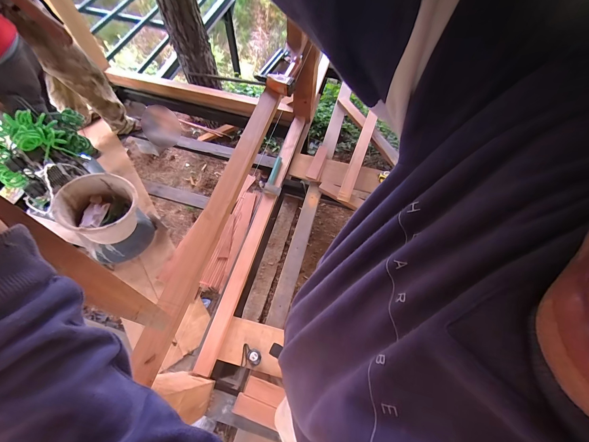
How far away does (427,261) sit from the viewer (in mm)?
182

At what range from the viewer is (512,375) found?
121 mm

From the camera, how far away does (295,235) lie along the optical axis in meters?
1.49

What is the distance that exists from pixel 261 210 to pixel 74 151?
93.7cm

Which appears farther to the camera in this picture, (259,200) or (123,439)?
(259,200)

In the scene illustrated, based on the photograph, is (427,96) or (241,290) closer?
(427,96)

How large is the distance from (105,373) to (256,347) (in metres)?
1.16

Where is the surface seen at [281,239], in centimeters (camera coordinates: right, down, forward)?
(-12.0, 16.2, 244.2)

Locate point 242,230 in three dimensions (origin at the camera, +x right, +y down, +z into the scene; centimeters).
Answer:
(-29.5, 5.5, 153.3)

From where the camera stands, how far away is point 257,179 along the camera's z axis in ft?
8.98

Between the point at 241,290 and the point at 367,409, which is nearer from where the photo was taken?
the point at 367,409

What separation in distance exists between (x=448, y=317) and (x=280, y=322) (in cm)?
128.3

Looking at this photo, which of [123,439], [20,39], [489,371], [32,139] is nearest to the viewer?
[489,371]

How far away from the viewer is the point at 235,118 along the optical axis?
7.504 feet

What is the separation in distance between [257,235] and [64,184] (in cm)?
85.7

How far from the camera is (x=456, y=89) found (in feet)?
0.52

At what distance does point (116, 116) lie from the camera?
6.256ft

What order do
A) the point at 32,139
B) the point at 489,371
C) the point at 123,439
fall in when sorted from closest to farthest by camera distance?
the point at 489,371
the point at 123,439
the point at 32,139

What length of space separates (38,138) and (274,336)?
130.2cm

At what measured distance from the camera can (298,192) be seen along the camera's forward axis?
72.03 inches

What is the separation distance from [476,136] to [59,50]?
84.21 inches

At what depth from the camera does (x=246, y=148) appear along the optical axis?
1.10m

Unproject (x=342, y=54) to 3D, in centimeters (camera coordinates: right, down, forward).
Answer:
(2.9, -10.1, 16.4)
